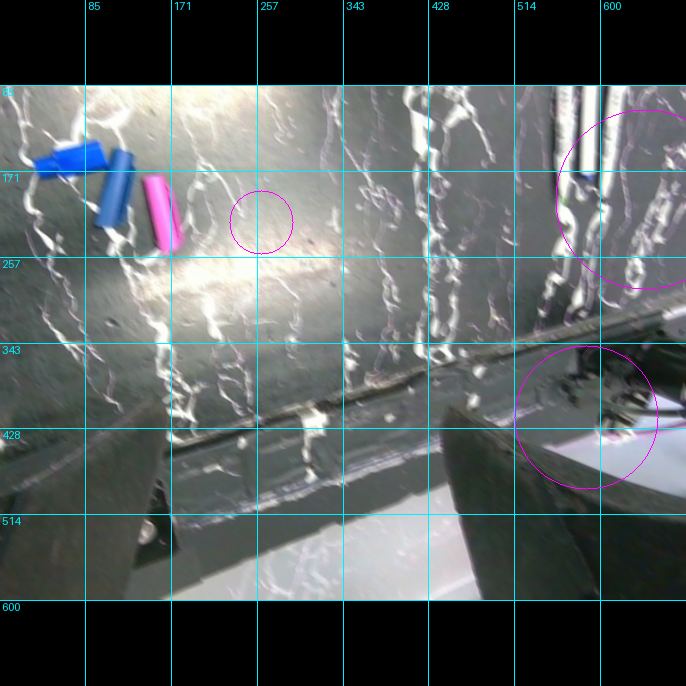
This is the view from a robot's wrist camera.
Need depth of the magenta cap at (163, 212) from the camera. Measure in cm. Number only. 25.1
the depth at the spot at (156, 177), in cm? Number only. 24.4
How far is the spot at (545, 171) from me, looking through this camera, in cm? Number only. 38.0
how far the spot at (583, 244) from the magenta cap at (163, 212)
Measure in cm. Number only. 36.1
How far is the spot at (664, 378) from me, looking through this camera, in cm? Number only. 47.8
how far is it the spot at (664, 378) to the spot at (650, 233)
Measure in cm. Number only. 14.4
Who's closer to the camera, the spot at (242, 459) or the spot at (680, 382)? spot at (242, 459)
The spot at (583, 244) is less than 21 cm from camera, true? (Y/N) N
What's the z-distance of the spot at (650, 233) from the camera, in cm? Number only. 46.5
